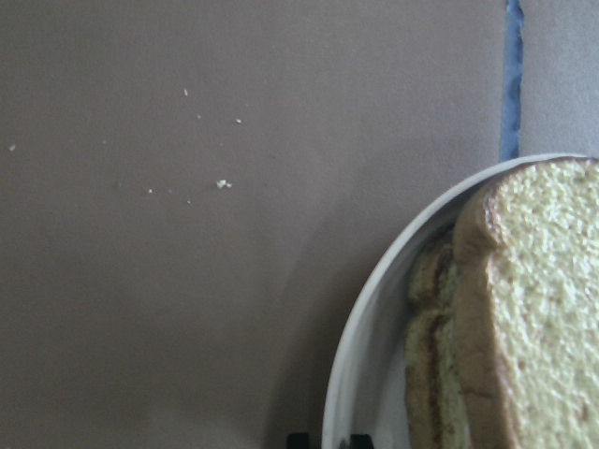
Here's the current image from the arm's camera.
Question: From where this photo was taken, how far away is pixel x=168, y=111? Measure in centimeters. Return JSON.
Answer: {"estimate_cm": 15.4}

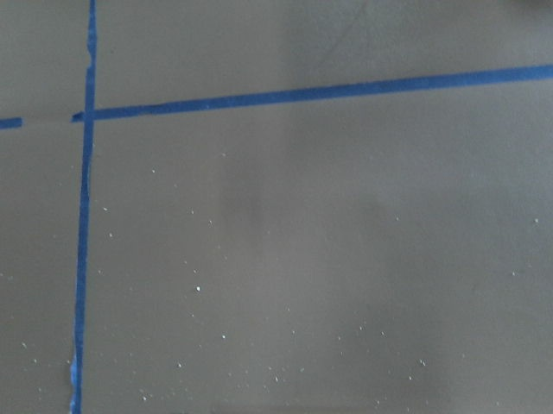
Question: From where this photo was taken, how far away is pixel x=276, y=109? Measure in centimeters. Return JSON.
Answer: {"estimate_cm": 31.6}

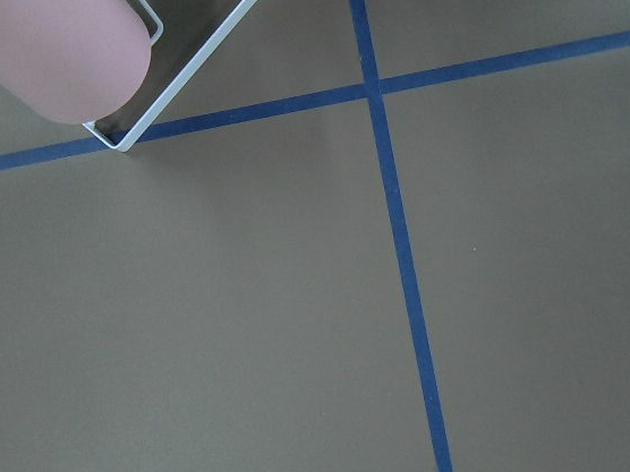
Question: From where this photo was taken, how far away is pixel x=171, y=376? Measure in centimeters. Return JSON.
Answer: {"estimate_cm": 35.2}

